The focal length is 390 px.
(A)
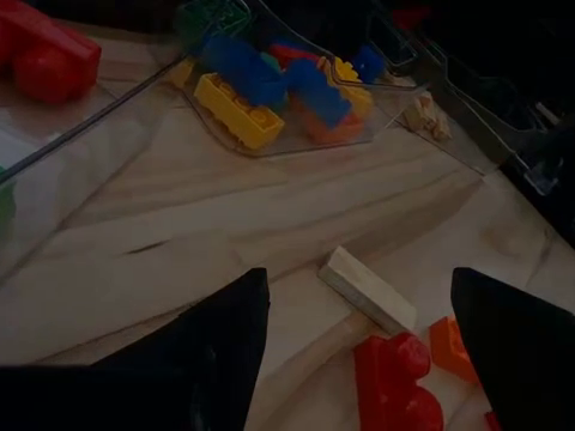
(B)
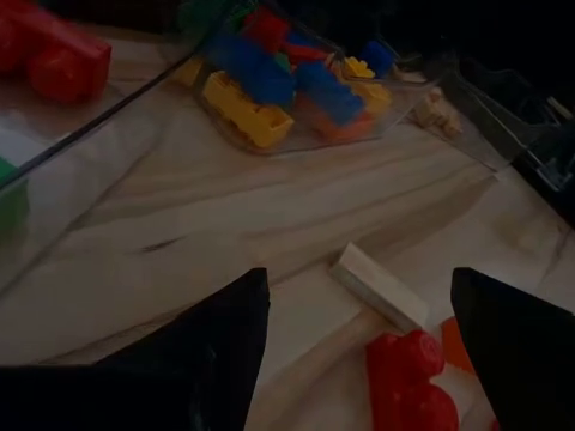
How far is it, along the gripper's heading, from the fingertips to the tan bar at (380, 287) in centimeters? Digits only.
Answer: 14.7
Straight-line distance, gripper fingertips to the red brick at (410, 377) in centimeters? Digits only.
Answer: 13.9
